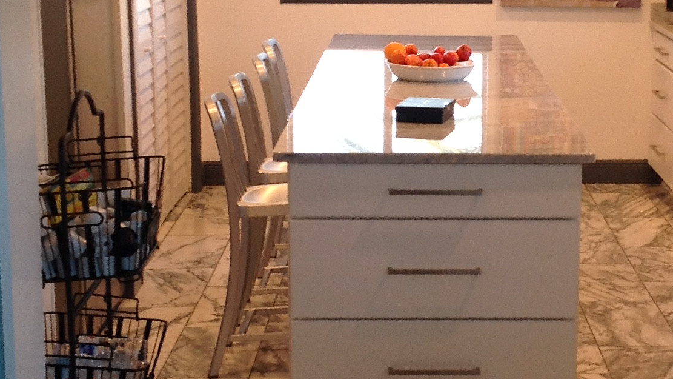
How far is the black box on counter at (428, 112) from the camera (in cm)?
393.6
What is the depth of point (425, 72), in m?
4.750
